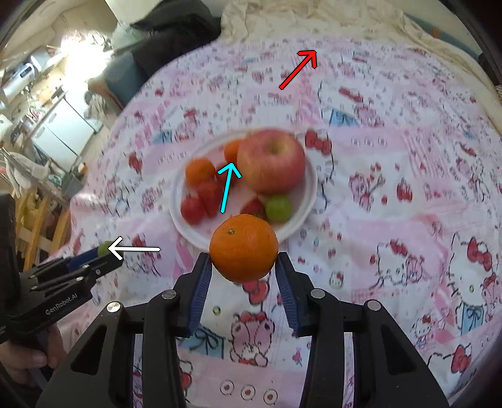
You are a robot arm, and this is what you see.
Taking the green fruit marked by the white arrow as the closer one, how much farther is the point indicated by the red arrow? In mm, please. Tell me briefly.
212 mm more distance.
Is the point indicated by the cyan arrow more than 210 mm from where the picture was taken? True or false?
true
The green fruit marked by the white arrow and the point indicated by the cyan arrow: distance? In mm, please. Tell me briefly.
Best guess: 193 mm.
